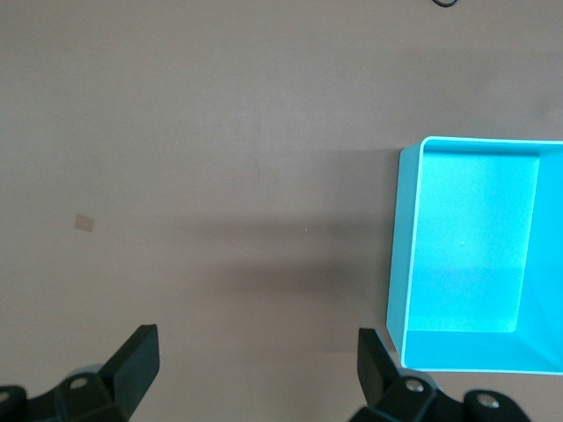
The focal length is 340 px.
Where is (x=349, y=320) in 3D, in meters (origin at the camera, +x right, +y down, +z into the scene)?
(0.109, 0.179, 0.563)

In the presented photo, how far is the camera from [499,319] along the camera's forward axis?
1.850 ft

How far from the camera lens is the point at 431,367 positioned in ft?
1.536

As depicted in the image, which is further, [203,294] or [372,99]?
[203,294]

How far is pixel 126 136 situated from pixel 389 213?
0.424m

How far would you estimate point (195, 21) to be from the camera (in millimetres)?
494

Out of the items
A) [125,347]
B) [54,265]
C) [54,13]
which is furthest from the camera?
[54,265]

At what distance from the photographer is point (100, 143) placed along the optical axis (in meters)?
0.519

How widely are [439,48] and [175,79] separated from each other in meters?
0.396

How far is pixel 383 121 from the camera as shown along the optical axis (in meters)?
0.517

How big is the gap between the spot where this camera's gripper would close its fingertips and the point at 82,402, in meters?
0.082

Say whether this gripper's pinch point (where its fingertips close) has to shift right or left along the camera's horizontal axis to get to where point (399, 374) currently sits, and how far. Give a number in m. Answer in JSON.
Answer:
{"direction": "right", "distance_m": 0.051}

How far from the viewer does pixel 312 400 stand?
58.4cm

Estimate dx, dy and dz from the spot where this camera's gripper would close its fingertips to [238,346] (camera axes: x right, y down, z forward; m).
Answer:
(-0.064, 0.166, 0.405)

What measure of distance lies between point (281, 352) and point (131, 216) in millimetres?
331

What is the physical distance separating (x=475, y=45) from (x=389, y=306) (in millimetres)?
420

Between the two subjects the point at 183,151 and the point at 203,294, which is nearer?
the point at 183,151

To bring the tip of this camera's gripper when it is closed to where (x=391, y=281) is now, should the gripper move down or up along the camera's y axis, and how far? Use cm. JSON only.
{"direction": "down", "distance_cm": 5.0}

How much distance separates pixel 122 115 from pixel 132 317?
1.067ft

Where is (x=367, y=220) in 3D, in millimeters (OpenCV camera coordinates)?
(132, 12, 539)

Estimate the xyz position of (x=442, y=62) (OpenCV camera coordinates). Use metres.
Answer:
(0.238, -0.224, 0.505)

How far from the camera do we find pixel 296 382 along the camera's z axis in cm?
57.9

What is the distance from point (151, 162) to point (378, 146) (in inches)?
13.78

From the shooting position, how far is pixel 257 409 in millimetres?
586

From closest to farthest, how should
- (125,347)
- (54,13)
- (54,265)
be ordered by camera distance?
(125,347), (54,13), (54,265)

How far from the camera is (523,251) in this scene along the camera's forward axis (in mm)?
548

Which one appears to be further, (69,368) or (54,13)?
(69,368)
